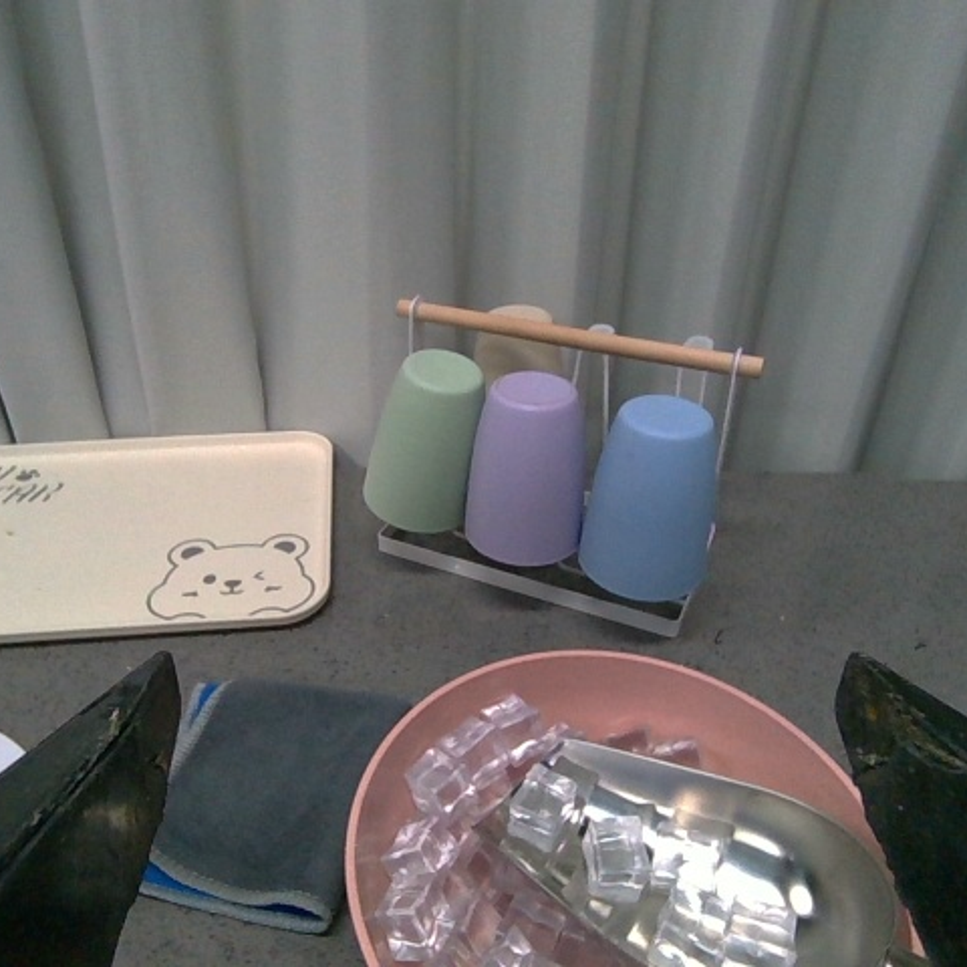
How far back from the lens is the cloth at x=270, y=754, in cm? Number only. 43.2
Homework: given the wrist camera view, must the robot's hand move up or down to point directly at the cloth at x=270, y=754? down
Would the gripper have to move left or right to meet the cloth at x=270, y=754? left
